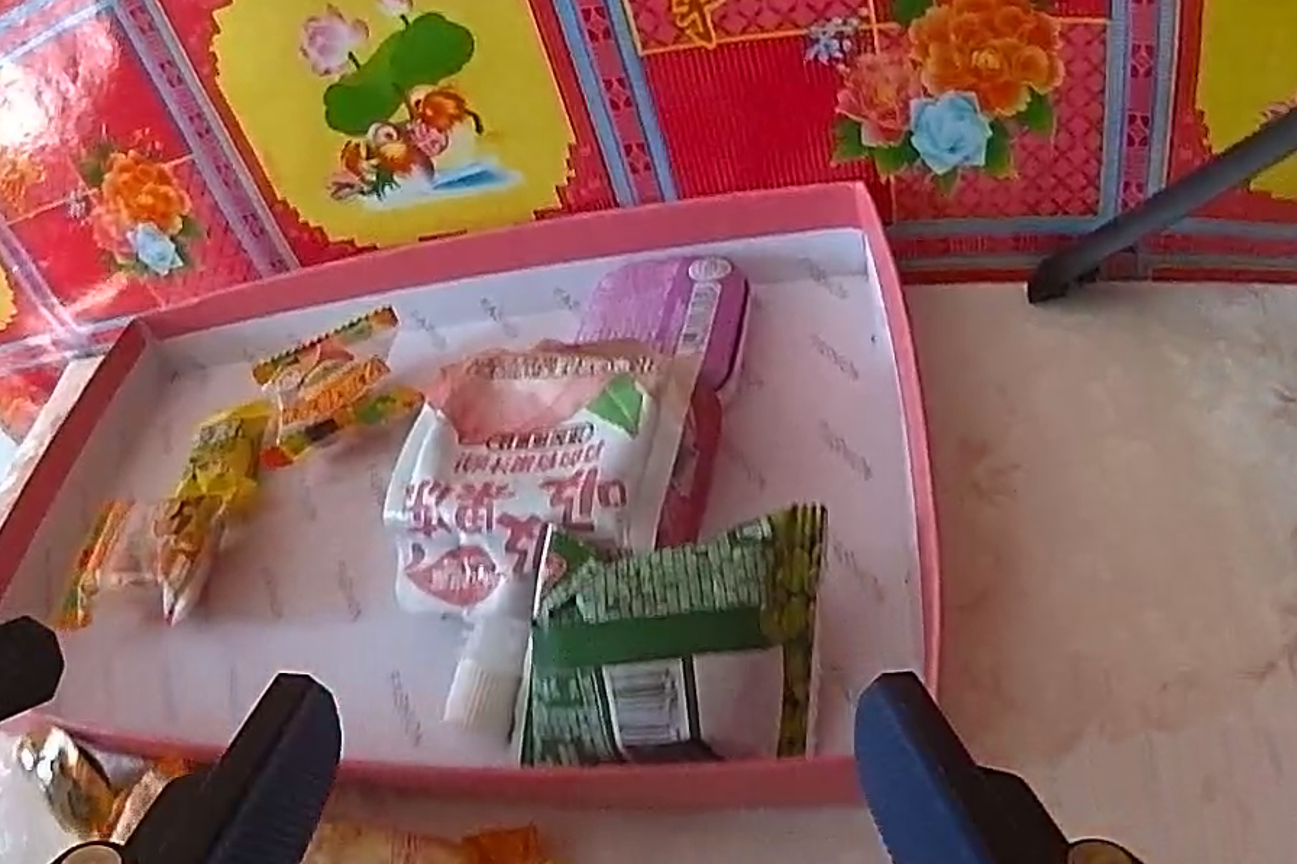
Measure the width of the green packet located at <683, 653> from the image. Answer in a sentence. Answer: The width of the green packet located at <683, 653> is 0.054 m.
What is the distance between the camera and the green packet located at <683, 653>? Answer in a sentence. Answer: The green packet located at <683, 653> appears at a camera distance of 0.155 m.
